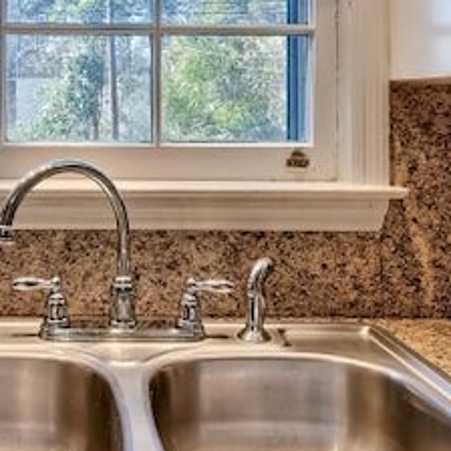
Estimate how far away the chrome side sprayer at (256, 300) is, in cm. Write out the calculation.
Edge pixels: (259, 258), (253, 342)
Physical span ≈ 12.9 cm
Span in the image = √((259 − 253)² + (342 − 258)²) = 84 px
Focal length ≈ 790 px
Depth = focal length × physical span ÷ span in the image = 790 × 12.9 ÷ 84 = 121.3 cm
